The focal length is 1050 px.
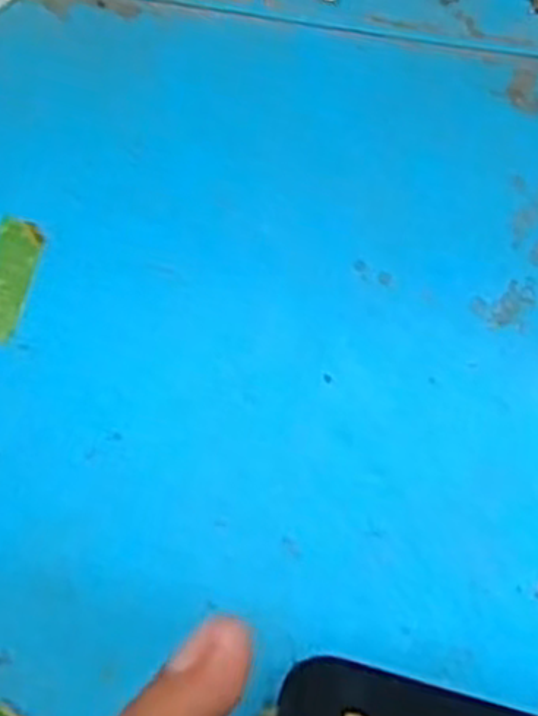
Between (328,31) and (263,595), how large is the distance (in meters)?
0.114

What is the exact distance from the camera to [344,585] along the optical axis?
0.197 m

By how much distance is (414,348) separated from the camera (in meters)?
0.204

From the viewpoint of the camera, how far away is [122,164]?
216 millimetres

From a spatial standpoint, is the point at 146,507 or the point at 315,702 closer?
the point at 315,702

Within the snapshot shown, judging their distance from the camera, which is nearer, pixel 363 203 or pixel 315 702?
pixel 315 702

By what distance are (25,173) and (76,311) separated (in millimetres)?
32

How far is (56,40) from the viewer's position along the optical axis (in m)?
0.222

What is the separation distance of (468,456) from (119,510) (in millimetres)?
65

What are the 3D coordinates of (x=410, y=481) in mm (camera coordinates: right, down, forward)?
(26, 22, 200)

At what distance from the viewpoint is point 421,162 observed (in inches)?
8.26

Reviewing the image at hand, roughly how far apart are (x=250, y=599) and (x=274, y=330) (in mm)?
49

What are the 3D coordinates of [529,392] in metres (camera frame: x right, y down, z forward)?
(0.049, 0.006, 0.200)

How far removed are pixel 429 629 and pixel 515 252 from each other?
0.235 ft

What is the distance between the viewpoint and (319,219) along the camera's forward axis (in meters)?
0.210

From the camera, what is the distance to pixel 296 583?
0.197 m

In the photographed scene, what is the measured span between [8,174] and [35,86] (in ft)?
0.067

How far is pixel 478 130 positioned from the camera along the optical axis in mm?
210

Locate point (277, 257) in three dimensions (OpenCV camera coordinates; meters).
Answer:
(0.002, -0.020, 0.210)

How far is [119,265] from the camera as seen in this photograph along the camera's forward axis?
212mm

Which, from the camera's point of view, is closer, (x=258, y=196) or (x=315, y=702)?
(x=315, y=702)
